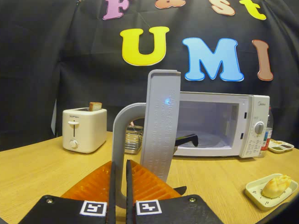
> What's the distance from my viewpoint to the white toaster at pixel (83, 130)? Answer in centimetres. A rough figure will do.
around 47 cm
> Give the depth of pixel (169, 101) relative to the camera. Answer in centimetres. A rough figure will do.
around 13 cm
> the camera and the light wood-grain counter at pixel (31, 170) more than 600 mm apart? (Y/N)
N
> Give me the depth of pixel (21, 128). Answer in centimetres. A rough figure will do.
around 65 cm
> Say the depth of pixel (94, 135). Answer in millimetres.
around 498 mm
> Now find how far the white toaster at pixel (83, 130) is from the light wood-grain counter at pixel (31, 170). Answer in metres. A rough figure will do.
around 0.24 m
